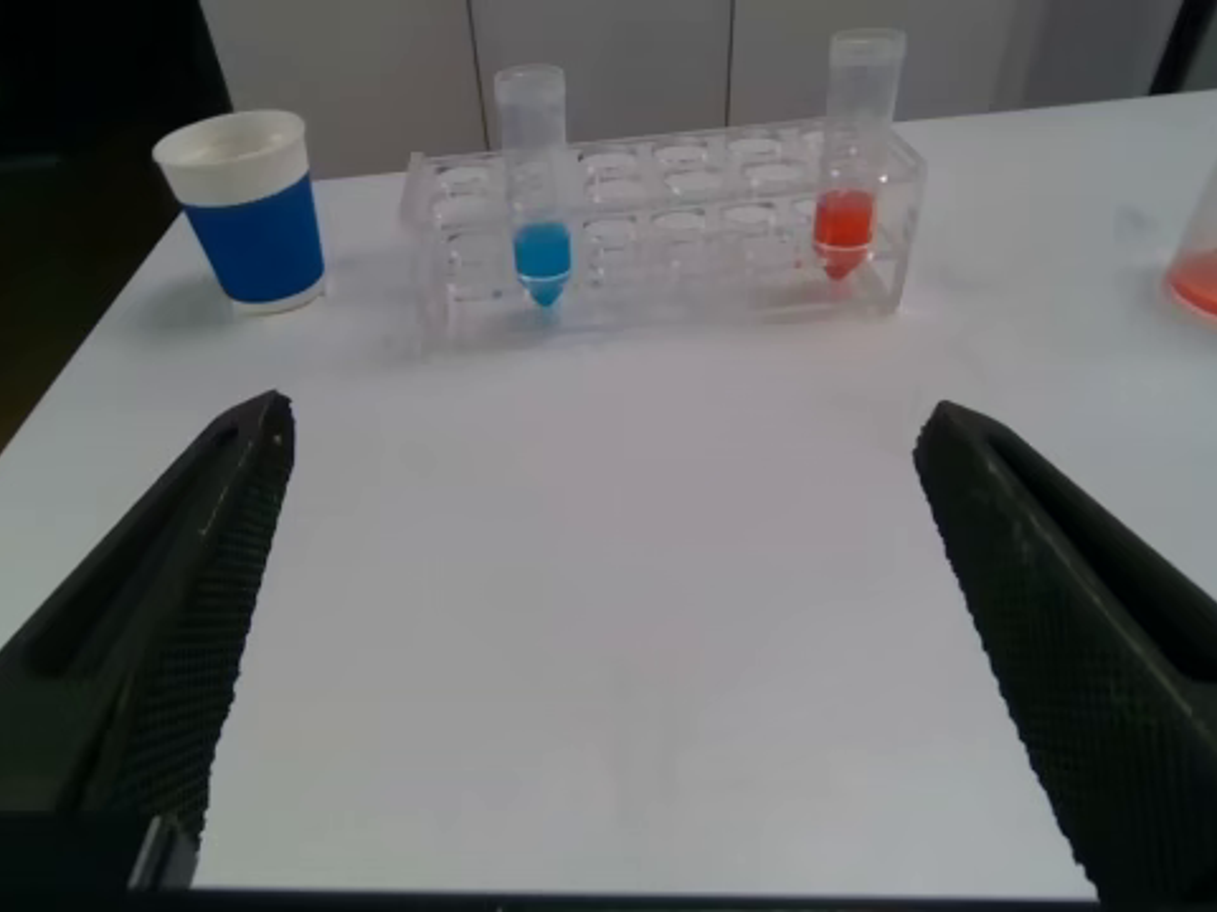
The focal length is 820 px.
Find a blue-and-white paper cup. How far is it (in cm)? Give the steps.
Location: (264, 193)
Endpoints: (224, 114), (252, 305)
Size in the image = sqrt((252 - 224)^2 + (305 - 114)^2) = 193 px
Real size ≈ 10.5 cm
Distance from the camera = focal length * real size / size in the image = 820 * 10.5 / 193 = 44.6 cm
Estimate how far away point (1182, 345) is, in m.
0.363
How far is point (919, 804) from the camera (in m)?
0.222
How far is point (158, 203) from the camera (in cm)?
259.8
